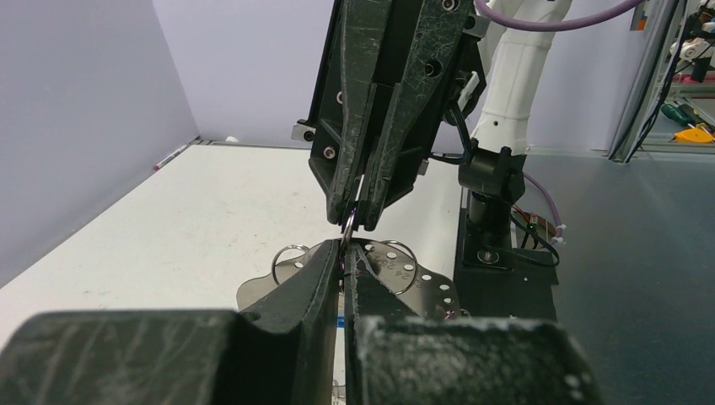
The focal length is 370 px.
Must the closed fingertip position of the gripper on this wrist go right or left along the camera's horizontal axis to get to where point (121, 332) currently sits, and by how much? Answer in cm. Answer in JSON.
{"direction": "left", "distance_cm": 1.6}

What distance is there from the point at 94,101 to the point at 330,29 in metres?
0.781

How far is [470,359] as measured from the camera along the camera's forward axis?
0.101 feet

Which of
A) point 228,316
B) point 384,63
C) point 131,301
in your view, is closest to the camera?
point 228,316

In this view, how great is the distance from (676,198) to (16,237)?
1153 millimetres

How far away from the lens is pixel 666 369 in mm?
386

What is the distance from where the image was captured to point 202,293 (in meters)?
0.540

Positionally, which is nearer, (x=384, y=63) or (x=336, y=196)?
(x=336, y=196)

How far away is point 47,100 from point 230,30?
392 millimetres

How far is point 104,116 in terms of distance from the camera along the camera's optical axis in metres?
0.772

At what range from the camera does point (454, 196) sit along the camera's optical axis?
0.674 m

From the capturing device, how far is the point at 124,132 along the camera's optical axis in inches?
32.41

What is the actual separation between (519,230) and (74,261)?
0.756 metres

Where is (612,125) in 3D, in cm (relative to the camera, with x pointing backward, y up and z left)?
(-72.6, 16.5, -51.8)

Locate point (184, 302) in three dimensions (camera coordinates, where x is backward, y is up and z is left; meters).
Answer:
(-0.529, -0.139, 0.249)

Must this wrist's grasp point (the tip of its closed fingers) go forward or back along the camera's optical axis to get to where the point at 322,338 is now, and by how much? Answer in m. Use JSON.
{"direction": "back", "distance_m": 0.067}

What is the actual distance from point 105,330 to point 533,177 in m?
0.764

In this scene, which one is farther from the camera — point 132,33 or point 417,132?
point 132,33

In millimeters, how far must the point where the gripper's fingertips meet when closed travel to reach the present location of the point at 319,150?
67

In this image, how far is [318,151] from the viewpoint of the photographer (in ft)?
0.642

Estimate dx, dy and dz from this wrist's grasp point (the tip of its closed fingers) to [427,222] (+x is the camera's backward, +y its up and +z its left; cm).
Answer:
(-47.3, -0.9, -12.7)

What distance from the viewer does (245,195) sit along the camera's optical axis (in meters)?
0.749

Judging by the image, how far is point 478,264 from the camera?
0.526m

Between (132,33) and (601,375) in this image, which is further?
(132,33)

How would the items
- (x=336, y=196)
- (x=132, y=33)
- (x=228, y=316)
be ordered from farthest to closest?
(x=132, y=33)
(x=336, y=196)
(x=228, y=316)

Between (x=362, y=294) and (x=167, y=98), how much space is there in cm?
101.6

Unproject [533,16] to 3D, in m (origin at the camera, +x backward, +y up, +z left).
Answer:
(-0.397, 0.209, -0.195)
